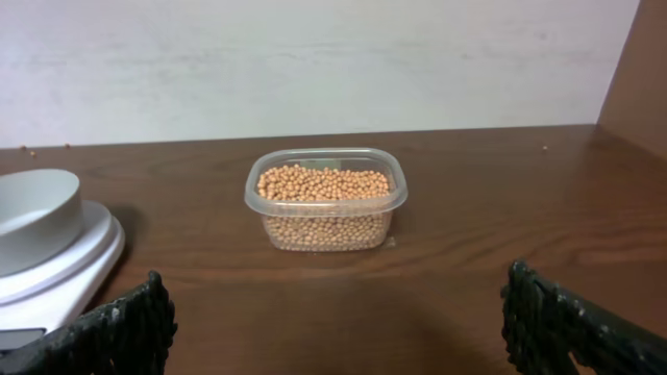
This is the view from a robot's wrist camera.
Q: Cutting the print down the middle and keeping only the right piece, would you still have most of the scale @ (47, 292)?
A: no
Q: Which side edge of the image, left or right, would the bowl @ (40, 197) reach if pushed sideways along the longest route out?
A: right
